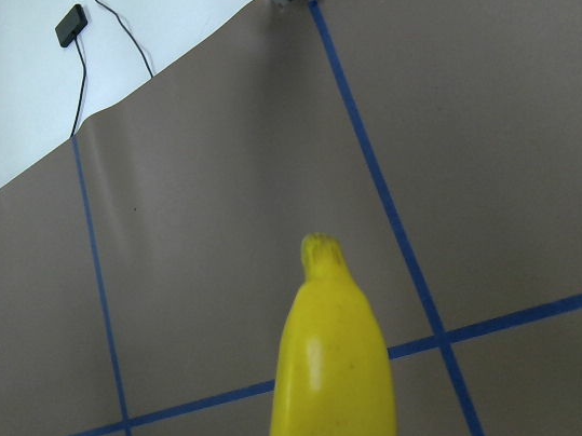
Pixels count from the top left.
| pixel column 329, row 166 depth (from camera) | 19.3 in |
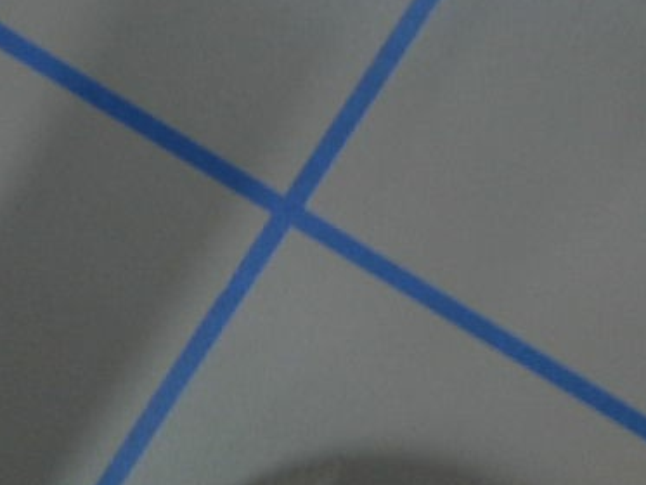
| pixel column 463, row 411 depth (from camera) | 14.3 in |
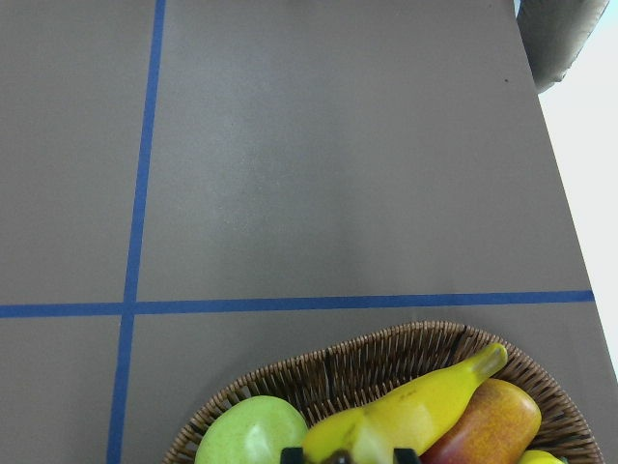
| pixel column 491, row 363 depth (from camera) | 11.2 in |
